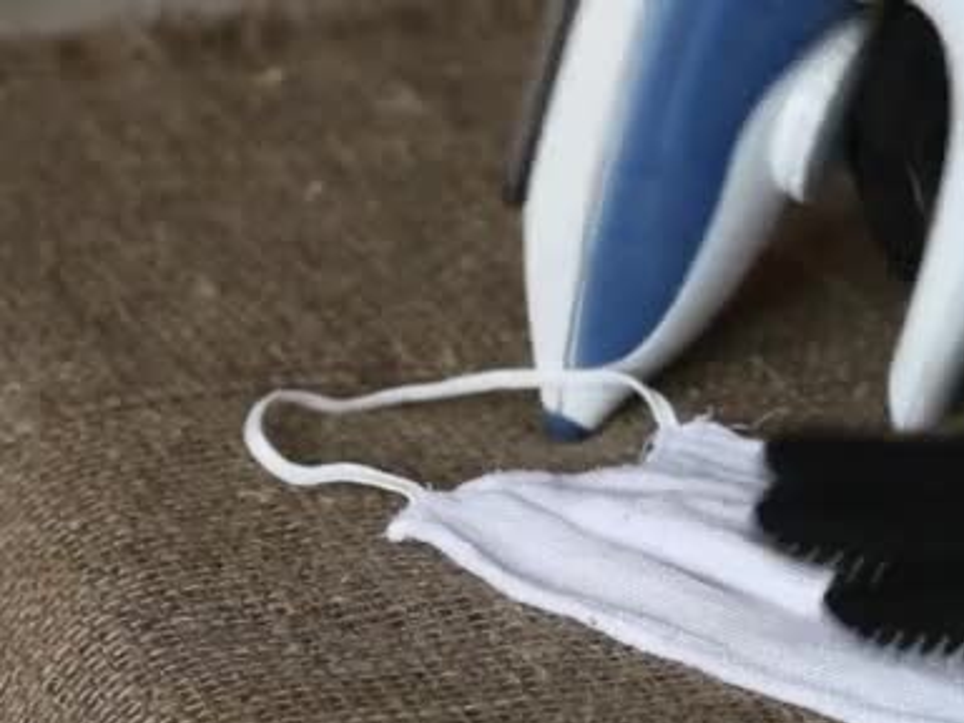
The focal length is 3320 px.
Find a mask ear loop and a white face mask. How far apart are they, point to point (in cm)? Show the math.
Mask ear loop: pixel (415, 395), depth ≈ 72.9 cm
White face mask: pixel (756, 601), depth ≈ 65.6 cm
Gap across the image ≈ 8.6 cm
Depth gap = 72.9 - 65.6 = 7.3 cm
Straight-line distance = sqrt(gap across the image^2 + depth gap^2) = sqrt(8.6^2 + 7.3^2) = 11.3 cm
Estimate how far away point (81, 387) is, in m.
0.72
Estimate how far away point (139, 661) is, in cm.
63.4
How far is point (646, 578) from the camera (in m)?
0.66
